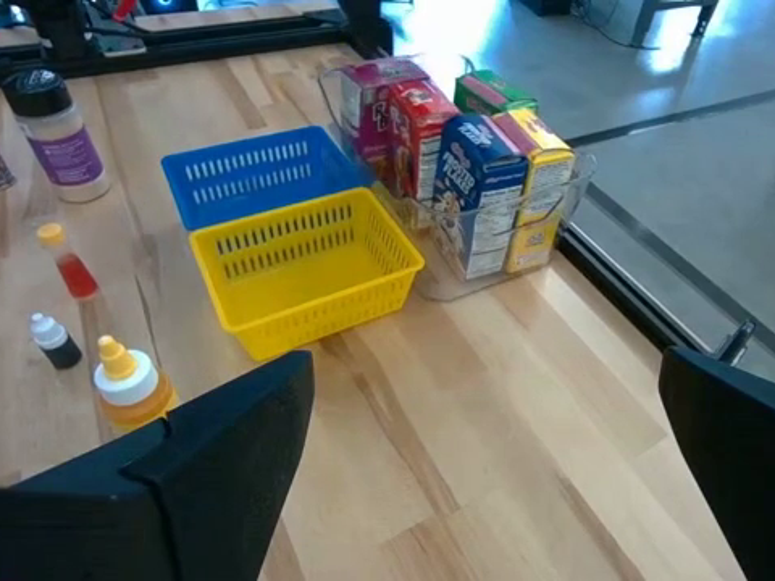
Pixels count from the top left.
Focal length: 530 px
Q1. To bring the yellow tray at [312, 265] to the yellow-capped bottle, should the robot move it toward the left or the right side of the image?
A1. left

Q2. Judging by the image, which way, down or up, should the yellow-capped bottle go to reach the yellow tray at [312, 265]?
A2. up

Q3. Suppose the gripper extends 3 inches forward. Do the fingertips end up beyond the point level with the yellow-capped bottle?
A3. nope

Q4. which direction in depth does the yellow tray at [312, 265] travel to get to the yellow-capped bottle: farther from the camera or closer to it?
A4. closer

